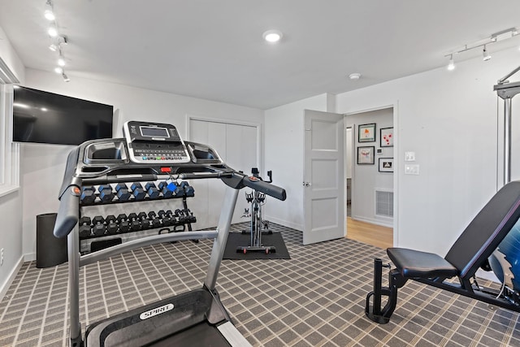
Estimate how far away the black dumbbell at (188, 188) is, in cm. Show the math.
Endpoints: (184, 180), (190, 197)
Physical span: about 27.1 cm
Span in pixels = sqrt((190 - 184)^2 + (197 - 180)^2) = 18 px
Focal length: about 250 px
Distance from the camera = focal length * physical span / span in pixels = 250 * 27.1 / 18 = 376.4 cm
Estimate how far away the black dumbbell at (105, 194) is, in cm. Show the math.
Endpoints: (106, 184), (106, 202)
Physical span: about 20.5 cm
Span in pixels = 202 - 184 = 18 px
Distance from the camera = focal length * physical span / span in pixels = 250 * 20.5 / 18 = 284.7 cm
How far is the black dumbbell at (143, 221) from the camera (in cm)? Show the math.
Endpoints: (141, 211), (145, 229)
Physical span: about 24.6 cm
Span in pixels = sqrt((145 - 141)^2 + (229 - 211)^2) = 18 px
Distance from the camera = focal length * physical span / span in pixels = 250 * 24.6 / 18 = 341.7 cm
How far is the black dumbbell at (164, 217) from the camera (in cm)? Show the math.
Endpoints: (163, 209), (163, 227)
Physical span: about 25.3 cm
Span in pixels = 227 - 209 = 18 px
Distance from the camera = focal length * physical span / span in pixels = 250 * 25.3 / 18 = 351.4 cm
